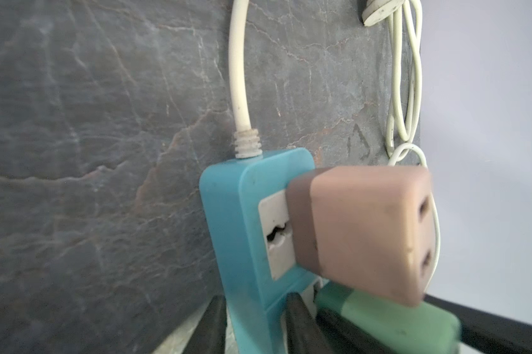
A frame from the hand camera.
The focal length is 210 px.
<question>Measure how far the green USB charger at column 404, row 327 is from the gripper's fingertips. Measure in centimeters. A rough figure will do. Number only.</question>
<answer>6</answer>
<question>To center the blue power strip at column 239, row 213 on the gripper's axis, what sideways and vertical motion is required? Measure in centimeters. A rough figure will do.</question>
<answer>left: 0; up: 4</answer>
